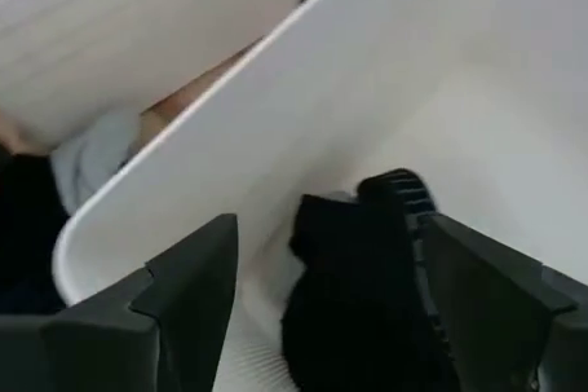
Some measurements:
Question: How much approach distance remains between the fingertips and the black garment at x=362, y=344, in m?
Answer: approximately 0.108m

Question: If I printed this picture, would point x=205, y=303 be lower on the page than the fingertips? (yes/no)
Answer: yes

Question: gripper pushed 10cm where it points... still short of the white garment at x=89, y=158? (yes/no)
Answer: yes

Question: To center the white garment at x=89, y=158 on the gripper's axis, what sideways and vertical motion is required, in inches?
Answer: left by 7.3in; down by 2.7in

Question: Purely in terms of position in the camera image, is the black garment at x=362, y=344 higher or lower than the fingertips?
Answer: lower

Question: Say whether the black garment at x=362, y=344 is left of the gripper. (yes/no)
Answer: no

